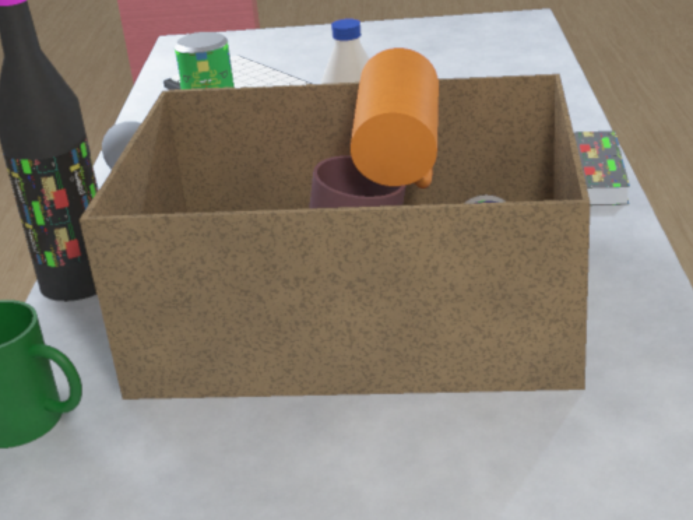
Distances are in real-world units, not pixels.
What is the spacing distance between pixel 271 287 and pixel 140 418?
15.9 centimetres

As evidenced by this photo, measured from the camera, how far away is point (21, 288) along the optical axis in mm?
2450

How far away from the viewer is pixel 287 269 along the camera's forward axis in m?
0.819

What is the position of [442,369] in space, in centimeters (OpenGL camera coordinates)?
(7.7, -8.8, -85.5)

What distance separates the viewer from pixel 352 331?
0.844 metres

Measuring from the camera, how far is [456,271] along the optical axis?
0.807 m

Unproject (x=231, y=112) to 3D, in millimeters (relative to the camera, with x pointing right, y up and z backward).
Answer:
(-111, 142, -1035)

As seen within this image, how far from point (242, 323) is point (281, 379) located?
0.061 m

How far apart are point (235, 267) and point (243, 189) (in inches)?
10.48

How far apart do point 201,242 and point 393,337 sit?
16.7cm

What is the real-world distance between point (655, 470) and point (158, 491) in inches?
14.31

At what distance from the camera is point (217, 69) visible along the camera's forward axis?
1.301 meters

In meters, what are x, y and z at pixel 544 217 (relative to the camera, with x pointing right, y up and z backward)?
(0.145, 0.031, -0.777)

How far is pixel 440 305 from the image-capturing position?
0.824m

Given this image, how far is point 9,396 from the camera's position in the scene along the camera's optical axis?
0.835 metres

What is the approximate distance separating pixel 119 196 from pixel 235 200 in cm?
20.9

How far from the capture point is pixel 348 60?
1.075m

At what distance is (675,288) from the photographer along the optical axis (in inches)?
38.08
